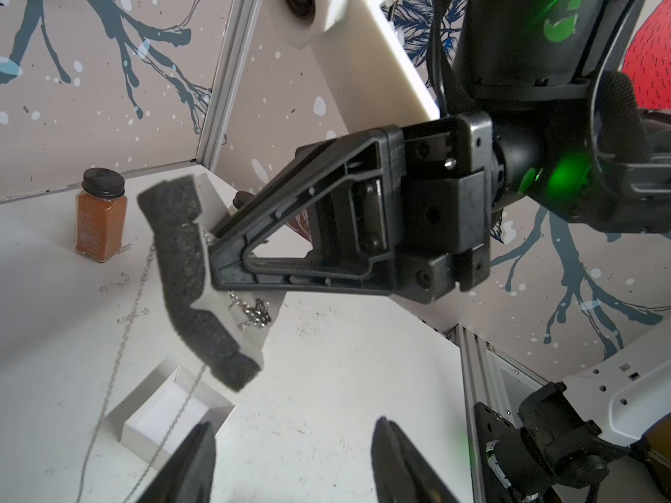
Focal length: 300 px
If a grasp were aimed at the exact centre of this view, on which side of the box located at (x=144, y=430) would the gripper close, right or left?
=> right
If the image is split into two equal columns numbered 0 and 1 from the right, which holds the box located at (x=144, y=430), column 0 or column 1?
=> column 1
